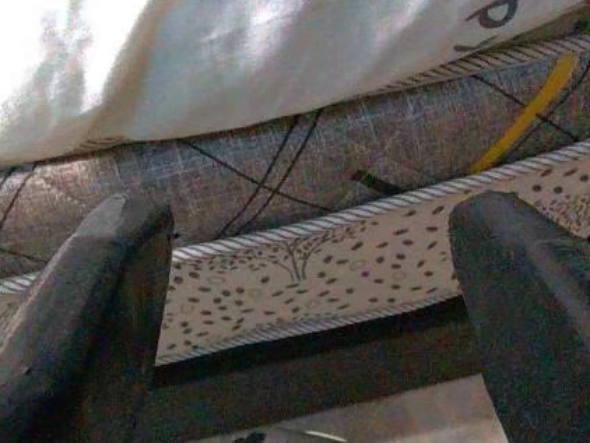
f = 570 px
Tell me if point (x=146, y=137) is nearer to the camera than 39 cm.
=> Yes
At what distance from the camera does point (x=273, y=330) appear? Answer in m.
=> It's 0.414 m away.
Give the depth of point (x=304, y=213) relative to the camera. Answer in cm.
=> Its depth is about 30.0 cm.
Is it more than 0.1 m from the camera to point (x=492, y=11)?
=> Yes
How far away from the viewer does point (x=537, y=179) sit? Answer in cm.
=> It's 32.7 cm away.
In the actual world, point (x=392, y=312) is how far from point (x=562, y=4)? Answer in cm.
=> 26.5 cm
